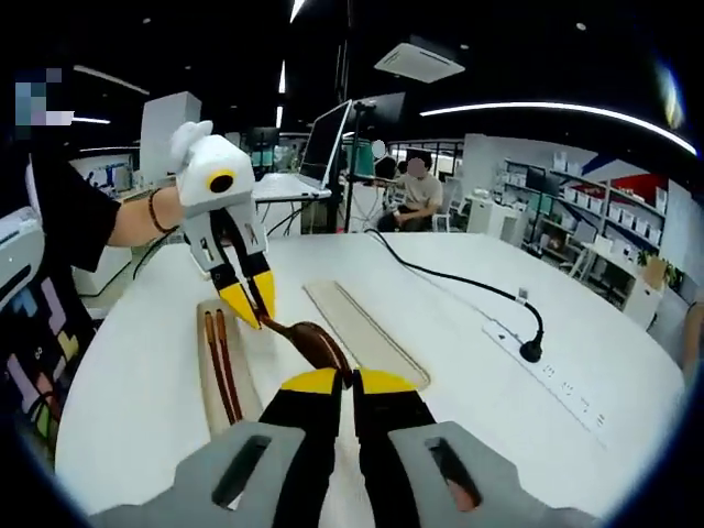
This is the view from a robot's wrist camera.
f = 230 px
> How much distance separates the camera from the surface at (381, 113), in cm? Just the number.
154.8
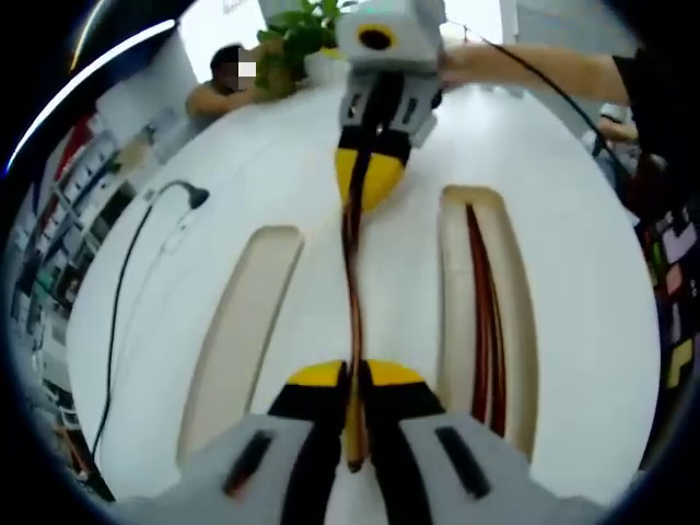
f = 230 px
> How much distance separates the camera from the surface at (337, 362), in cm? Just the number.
10.6
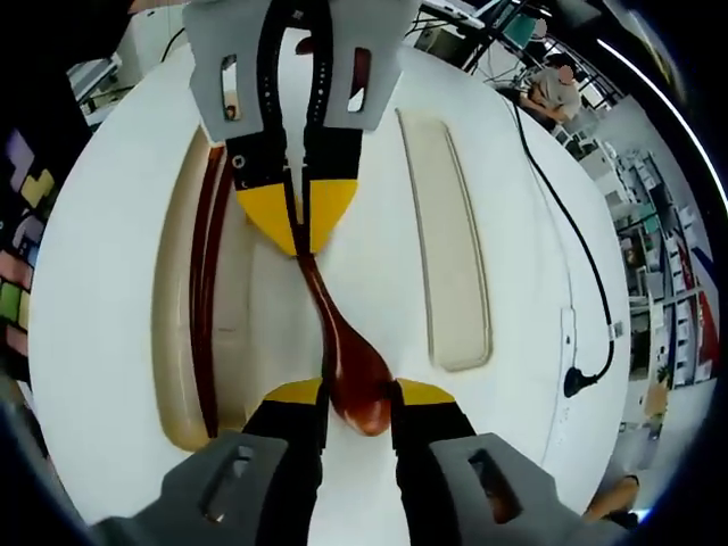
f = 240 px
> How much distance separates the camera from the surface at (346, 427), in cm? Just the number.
11.8
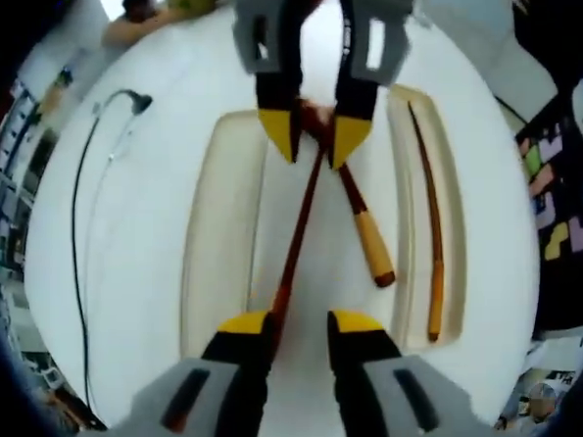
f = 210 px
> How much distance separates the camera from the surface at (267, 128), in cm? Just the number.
11.6
